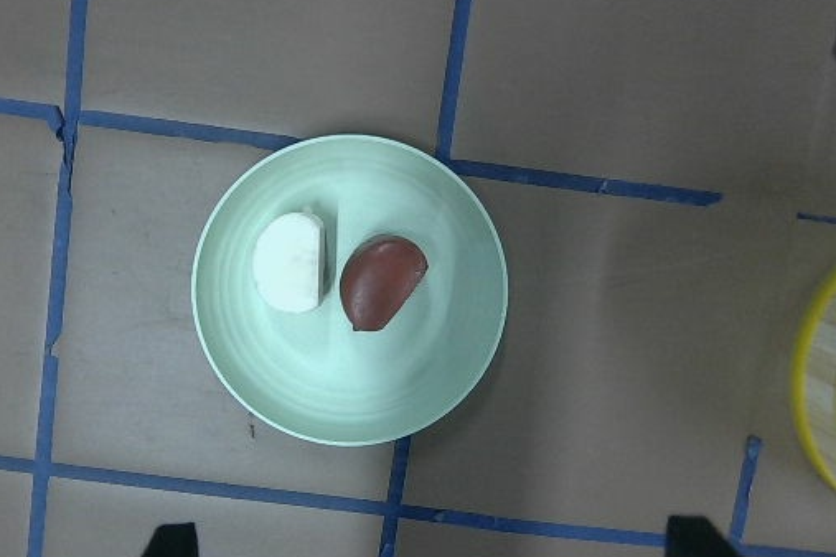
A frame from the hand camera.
<question>How far apart sideways are the gripper tips and the pale green plate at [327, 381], and in what direction?</question>
<answer>4.2 centimeters left.</answer>
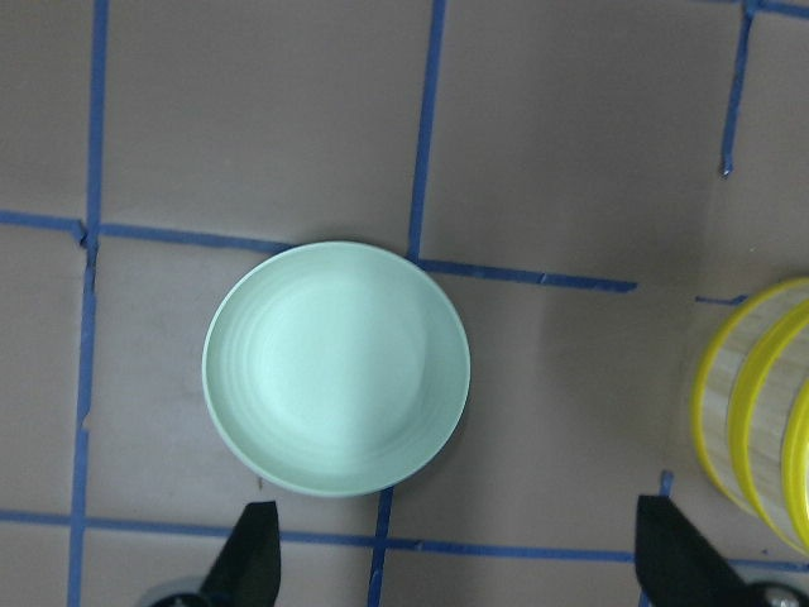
<question>How far apart sideways are the gripper tips and the pale green plate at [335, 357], and in what direction?</question>
<answer>7.4 centimeters left.</answer>
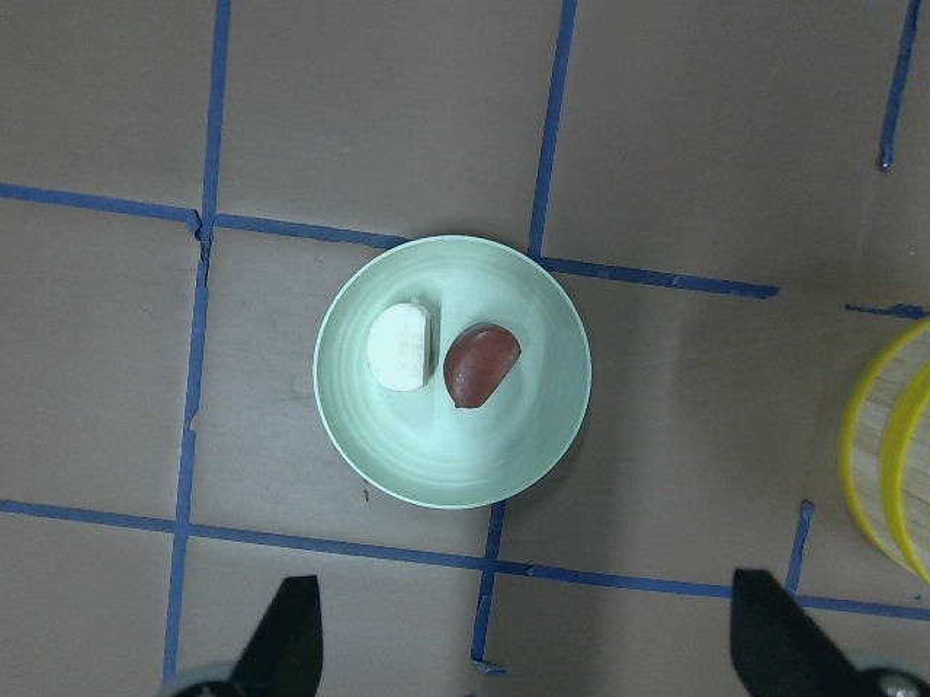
<question>How far apart sideways are the gripper tips and the pale green plate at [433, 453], and in what direction?</question>
<answer>4.2 centimeters left.</answer>
